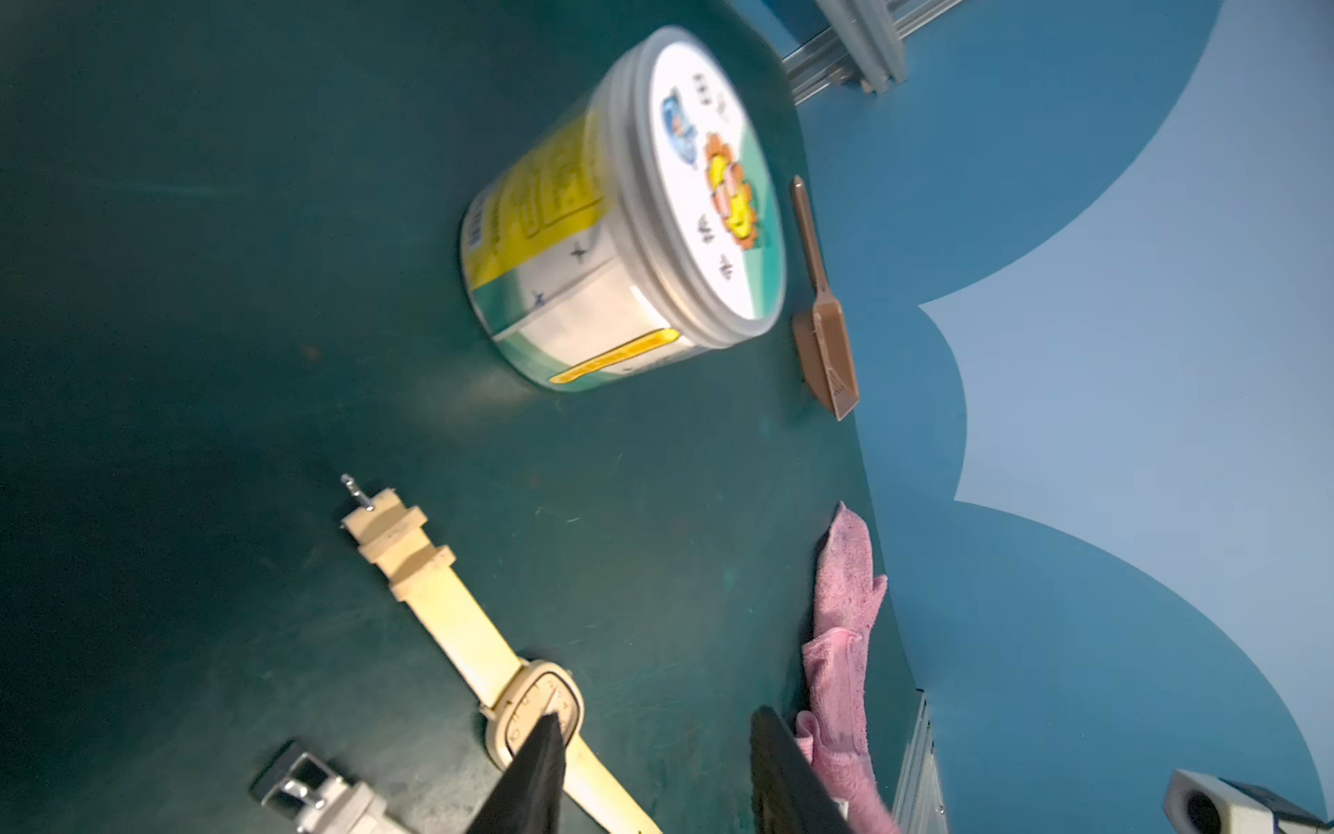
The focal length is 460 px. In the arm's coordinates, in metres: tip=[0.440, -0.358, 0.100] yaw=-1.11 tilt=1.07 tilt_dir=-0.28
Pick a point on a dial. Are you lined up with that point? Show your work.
Dial: at (526, 698)
Where the gripper would land if lowered vertically: (454, 671)
Offset right in the picture ~ 0.026 m
Offset up in the picture ~ -0.012 m
Picture right, in the arm's axes = (cos(yaw), sin(yaw)) = (cos(-1.11), sin(-1.11)) = (0.445, -0.896)
Picture up, in the arm's axes = (-sin(yaw), cos(yaw)) = (0.896, 0.445)
Move = offset right * picture right + offset up * picture up = 0.026 * (0.445, -0.896) + (-0.012) * (0.896, 0.445) = (0.001, -0.029) m
New position = tip + move = (0.440, -0.358) + (0.001, -0.029) = (0.441, -0.387) m
Distance to move = sqrt(0.001**2 + (-0.029)**2) = 0.029 m
Lined up (within 0.02 m)? 0.029 >= 0.02, so no
